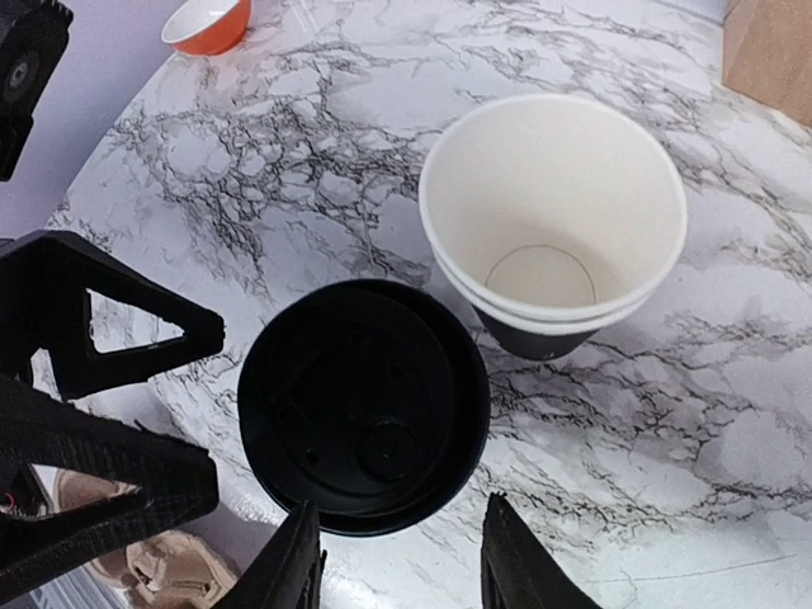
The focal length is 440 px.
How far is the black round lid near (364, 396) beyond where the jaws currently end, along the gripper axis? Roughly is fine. The remaining forward travel before the fingers are even with the black round lid near (364, 396) is 0.04 meters.
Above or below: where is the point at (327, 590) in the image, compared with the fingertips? In the image, the point at (327, 590) is below the fingertips.
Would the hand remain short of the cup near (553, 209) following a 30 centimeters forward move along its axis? no
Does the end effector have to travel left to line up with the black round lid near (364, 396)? yes
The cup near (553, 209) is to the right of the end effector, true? yes
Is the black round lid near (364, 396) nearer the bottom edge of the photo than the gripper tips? No.
